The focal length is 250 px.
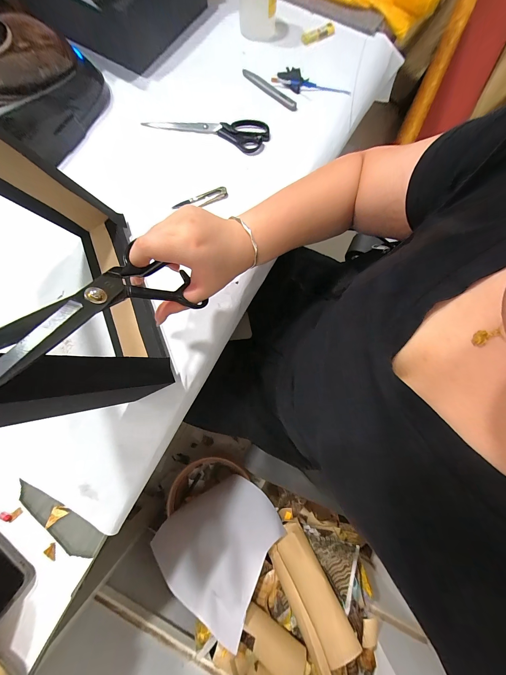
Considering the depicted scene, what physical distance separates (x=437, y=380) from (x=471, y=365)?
26 millimetres

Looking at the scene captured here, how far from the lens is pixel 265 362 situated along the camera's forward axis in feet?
1.541

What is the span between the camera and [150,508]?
2.782ft

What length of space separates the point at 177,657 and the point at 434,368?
31.91 inches

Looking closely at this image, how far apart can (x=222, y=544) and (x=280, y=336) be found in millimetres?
489

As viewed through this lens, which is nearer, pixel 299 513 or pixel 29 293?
pixel 29 293

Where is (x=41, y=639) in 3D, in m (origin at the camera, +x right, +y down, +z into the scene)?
(-0.257, 0.367, 0.302)

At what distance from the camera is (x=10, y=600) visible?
30.6 centimetres

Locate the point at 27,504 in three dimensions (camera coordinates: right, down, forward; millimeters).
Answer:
(-305, 226, 336)

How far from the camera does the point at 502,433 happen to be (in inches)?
5.86

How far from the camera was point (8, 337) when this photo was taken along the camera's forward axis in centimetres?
15.9

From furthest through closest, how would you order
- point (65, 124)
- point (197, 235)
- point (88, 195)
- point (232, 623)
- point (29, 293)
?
point (232, 623)
point (65, 124)
point (29, 293)
point (88, 195)
point (197, 235)

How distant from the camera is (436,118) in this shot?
3.815ft

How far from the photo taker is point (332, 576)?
1.865ft

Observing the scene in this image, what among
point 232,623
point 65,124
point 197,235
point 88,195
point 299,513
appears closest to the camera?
point 197,235

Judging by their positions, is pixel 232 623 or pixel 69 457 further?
pixel 232 623

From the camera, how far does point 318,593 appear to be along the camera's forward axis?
531mm

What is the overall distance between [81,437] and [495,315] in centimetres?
47.5

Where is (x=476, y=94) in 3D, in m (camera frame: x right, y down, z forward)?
(1.002, -1.089, 1.111)

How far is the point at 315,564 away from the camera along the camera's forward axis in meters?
0.561

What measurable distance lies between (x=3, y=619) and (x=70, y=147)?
72.9 cm

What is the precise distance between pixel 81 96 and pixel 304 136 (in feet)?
1.574
